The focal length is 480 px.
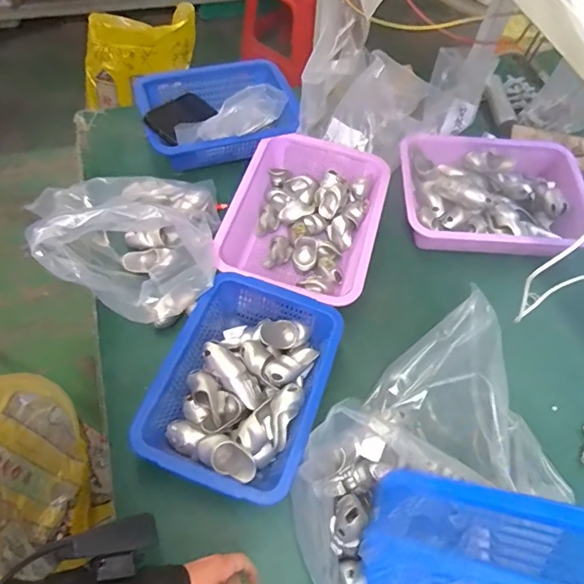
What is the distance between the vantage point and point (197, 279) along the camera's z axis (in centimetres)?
65.0

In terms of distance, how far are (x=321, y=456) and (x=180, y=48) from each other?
3.673 ft

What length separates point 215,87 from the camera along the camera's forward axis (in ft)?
2.98

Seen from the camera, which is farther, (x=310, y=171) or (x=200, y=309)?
(x=310, y=171)

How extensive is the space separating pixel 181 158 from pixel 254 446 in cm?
49.6

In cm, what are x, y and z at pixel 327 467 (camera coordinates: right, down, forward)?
(4.2, 21.0, 57.3)

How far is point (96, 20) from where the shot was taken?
1.14 metres

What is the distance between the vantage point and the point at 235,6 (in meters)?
2.13

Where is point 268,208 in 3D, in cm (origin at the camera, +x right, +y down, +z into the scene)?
(-3.9, -14.1, 80.2)

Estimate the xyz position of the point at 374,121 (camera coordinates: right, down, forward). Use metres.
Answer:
(0.140, -0.290, 0.816)

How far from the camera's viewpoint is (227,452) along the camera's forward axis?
0.56 m

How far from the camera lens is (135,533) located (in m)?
0.41

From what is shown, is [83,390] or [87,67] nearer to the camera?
[87,67]

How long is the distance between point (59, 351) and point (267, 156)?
2.854ft

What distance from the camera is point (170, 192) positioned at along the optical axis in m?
0.76

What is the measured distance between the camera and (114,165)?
853 millimetres

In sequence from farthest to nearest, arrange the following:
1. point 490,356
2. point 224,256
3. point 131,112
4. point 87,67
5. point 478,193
point 87,67, point 131,112, point 478,193, point 224,256, point 490,356

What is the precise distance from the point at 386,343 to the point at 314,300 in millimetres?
176

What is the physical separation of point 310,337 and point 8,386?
19.35 inches

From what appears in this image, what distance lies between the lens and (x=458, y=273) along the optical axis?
79.5 cm

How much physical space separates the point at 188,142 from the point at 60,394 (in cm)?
47.3

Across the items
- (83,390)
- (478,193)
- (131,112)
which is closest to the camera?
(478,193)

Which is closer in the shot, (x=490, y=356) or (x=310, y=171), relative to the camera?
(x=490, y=356)
